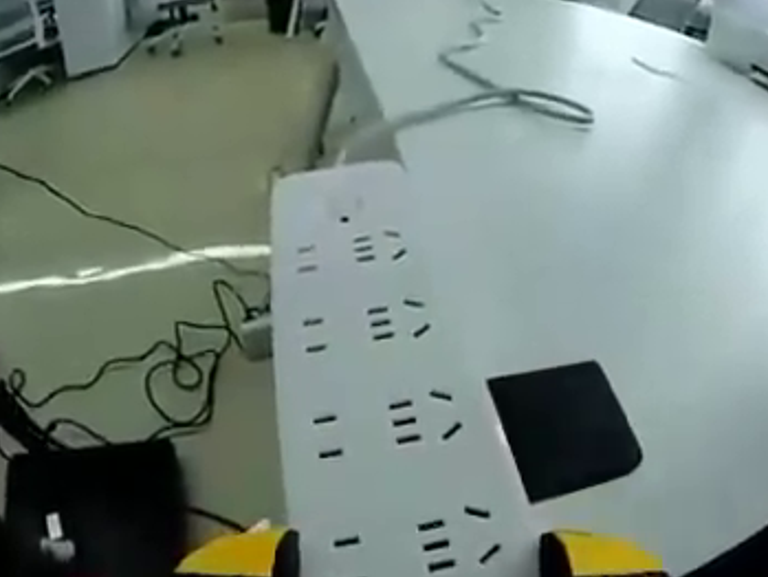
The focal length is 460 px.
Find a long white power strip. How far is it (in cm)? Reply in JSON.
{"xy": [408, 503], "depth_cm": 13.2}
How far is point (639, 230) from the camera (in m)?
0.26
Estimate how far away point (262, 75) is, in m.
2.25
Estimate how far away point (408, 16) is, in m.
0.57
